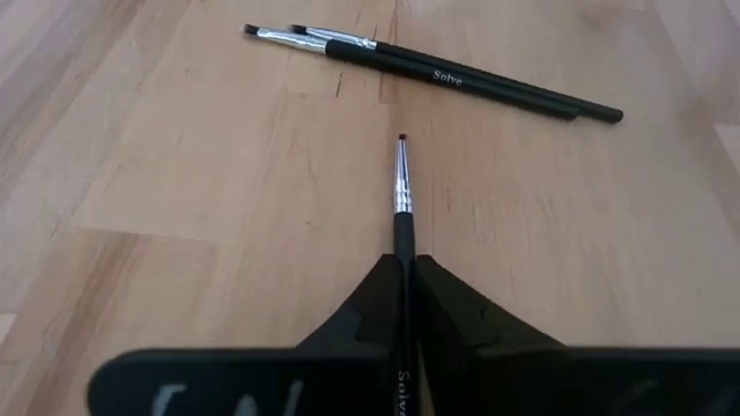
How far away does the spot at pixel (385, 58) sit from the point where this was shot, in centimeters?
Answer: 11.3 cm.
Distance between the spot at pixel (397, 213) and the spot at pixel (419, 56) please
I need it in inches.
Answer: 2.1 in.
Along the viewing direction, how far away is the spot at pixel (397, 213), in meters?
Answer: 0.094 m.
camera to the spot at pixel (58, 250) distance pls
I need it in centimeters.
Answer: 8.4 cm.
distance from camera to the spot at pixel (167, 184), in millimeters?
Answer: 93 mm.
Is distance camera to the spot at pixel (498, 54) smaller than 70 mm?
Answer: Nope.
